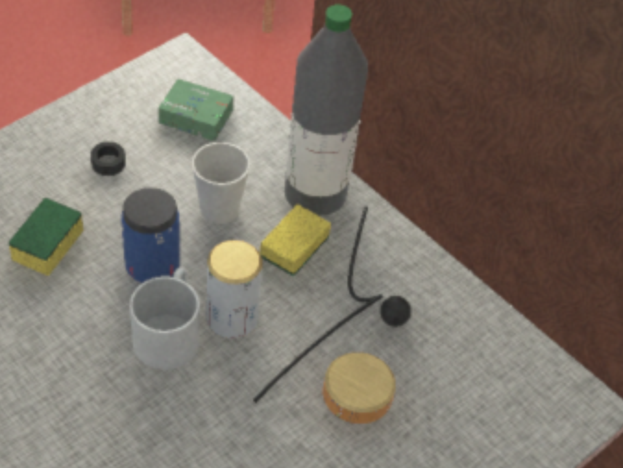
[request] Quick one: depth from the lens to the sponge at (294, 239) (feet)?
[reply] 4.8
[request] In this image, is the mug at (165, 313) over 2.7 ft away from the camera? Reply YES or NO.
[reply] YES.
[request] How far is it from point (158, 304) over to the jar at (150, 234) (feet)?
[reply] 0.3
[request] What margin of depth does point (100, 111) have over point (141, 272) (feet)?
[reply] 0.7
